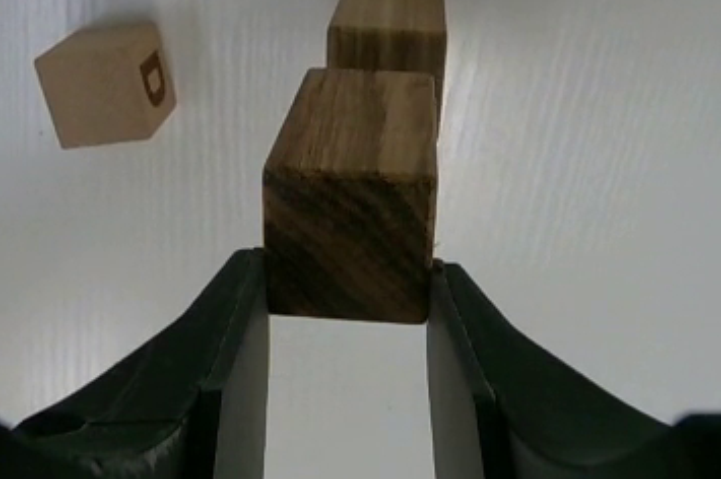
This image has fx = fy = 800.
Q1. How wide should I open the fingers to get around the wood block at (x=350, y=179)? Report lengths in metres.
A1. approx. 0.029 m

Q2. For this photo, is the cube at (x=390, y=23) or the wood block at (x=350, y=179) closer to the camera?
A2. the wood block

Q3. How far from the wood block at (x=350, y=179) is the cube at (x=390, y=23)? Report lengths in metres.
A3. approx. 0.077 m

